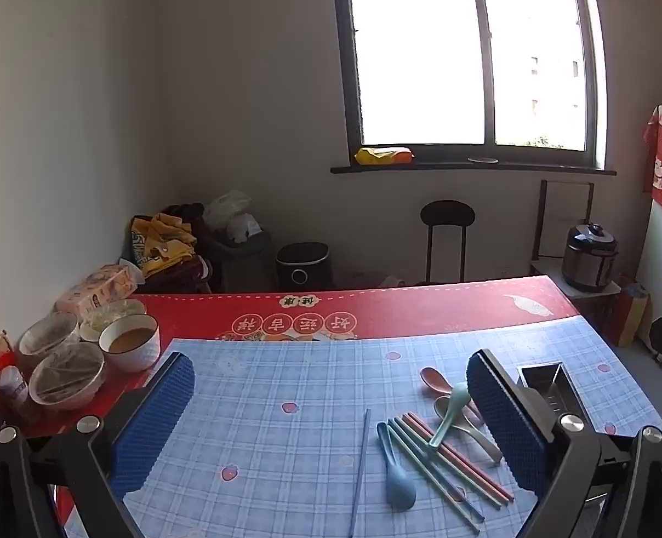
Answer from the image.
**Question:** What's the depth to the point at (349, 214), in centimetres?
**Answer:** About 152.2 centimetres.

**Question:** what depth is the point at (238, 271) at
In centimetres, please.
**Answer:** About 155.1 centimetres.

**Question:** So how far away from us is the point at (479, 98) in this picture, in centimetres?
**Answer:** About 139.2 centimetres.

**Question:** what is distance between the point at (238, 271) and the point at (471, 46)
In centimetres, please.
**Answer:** About 159.0 centimetres.

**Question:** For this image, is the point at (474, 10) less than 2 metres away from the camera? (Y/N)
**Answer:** Y.

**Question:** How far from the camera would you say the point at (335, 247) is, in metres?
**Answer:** About 1.587 metres.

